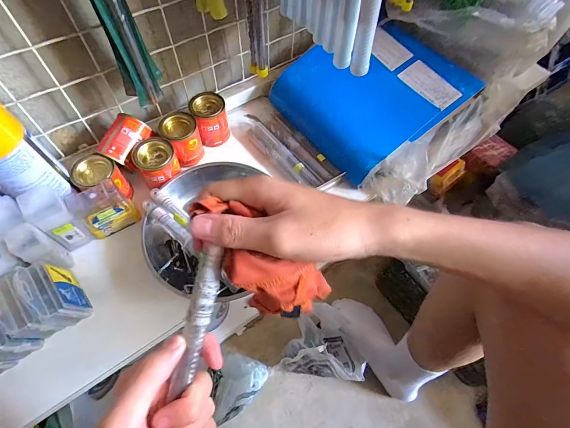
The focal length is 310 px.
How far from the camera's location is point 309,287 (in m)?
0.237

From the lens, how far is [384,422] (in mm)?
641

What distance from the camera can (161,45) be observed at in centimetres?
44.8

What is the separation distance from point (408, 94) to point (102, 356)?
0.596 meters

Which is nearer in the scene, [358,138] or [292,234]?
[292,234]

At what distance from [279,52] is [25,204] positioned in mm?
470

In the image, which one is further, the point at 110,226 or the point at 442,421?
the point at 442,421

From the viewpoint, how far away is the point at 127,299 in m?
0.442

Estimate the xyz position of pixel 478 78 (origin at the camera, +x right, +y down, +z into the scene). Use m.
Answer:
(0.328, -0.230, 0.528)

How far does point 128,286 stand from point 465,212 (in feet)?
2.328

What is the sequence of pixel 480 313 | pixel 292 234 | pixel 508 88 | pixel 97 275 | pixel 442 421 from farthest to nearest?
pixel 442 421 > pixel 508 88 > pixel 97 275 > pixel 480 313 > pixel 292 234

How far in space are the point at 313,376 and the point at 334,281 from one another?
224 mm

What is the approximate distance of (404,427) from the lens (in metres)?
0.638

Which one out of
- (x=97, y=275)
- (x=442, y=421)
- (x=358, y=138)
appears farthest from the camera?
(x=442, y=421)

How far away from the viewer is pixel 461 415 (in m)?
0.665

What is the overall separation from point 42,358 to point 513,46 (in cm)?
79.1

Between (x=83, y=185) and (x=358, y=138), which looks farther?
(x=358, y=138)

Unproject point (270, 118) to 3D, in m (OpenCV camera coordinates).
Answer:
(-0.024, -0.168, 0.546)

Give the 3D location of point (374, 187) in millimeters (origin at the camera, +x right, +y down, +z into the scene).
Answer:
(140, -41, 486)

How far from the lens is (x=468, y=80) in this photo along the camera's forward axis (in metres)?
0.521

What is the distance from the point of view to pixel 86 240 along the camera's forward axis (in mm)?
426

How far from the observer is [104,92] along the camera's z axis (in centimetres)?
45.0

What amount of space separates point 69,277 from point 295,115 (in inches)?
15.86
